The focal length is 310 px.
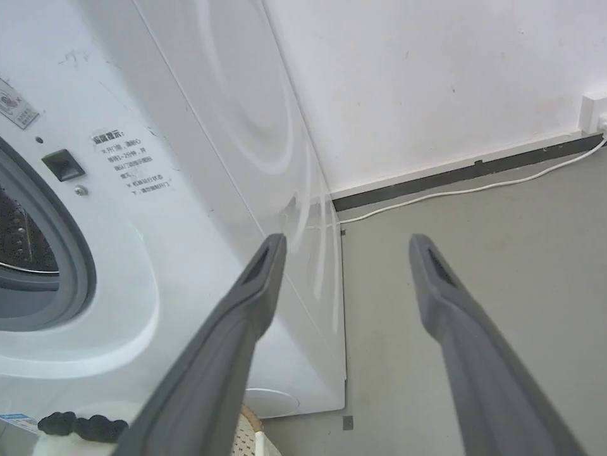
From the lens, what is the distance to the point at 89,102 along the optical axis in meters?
0.20

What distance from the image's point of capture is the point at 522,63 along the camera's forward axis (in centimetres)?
61.0

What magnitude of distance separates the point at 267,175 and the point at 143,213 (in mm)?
159

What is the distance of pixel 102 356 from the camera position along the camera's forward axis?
0.42 metres

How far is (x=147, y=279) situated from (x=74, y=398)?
32.1cm

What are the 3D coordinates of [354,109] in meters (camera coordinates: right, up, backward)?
(0.117, 0.276, -0.703)

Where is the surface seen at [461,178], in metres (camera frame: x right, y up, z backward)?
(0.421, 0.132, -0.779)

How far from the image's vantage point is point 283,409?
0.47m

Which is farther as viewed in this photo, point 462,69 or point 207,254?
point 462,69

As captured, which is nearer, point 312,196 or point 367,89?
point 312,196

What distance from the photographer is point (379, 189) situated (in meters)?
0.83

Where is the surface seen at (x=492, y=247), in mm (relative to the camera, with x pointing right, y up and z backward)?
(403, -41, -617)

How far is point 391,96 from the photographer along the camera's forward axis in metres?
0.68

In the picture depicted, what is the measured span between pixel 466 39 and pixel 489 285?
1.662 feet

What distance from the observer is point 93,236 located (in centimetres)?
29.7

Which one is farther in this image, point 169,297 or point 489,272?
point 489,272

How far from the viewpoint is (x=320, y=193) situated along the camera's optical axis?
2.266ft

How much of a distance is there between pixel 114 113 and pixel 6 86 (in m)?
0.09

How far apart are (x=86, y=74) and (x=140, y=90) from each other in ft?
0.09

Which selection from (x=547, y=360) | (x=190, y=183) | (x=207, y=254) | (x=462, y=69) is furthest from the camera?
(x=462, y=69)

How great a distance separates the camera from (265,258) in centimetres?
9.9

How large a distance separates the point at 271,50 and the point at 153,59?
0.39m

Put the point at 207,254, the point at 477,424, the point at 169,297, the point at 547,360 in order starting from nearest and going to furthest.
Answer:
the point at 477,424, the point at 207,254, the point at 169,297, the point at 547,360
